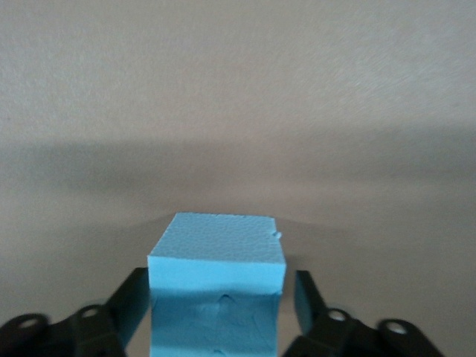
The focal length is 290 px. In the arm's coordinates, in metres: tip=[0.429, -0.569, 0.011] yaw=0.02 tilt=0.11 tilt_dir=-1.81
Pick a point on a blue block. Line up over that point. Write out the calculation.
Blue block: at (216, 256)
Where the gripper would land: (222, 290)
Offset right in the image ≈ 0.002 m
Offset up in the image ≈ 0.038 m
Image right, in the arm's axes = (cos(yaw), sin(yaw)) = (cos(0.02), sin(0.02)) = (1.000, 0.020)
Image up, in the arm's axes = (-sin(yaw), cos(yaw)) = (-0.020, 1.000)
Move = offset right * image right + offset up * image up = 0.002 * (1.000, 0.020) + 0.038 * (-0.020, 1.000) = (0.001, 0.038) m
Target = tip + move = (0.429, -0.569) + (0.001, 0.038) = (0.430, -0.531) m
Distance to move = sqrt(0.001^2 + 0.038^2) = 0.038 m
Already lined up (within 0.02 m)? 0.038 >= 0.02, so no
